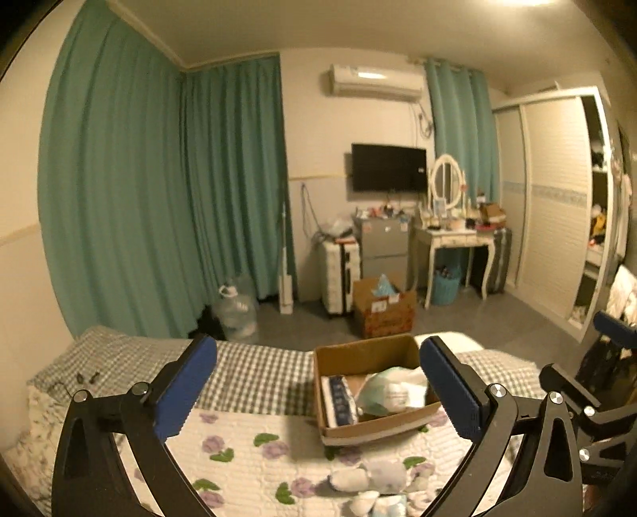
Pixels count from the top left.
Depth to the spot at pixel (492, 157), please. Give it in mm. approx. 2028 millimetres
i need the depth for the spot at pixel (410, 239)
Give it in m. approx. 2.256 metres
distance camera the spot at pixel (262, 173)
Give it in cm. approx. 209.0 centimetres
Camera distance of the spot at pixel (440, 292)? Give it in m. approx. 2.056 metres
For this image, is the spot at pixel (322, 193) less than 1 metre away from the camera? no
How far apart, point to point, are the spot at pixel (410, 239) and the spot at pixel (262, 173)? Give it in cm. approx. 152.2 centimetres
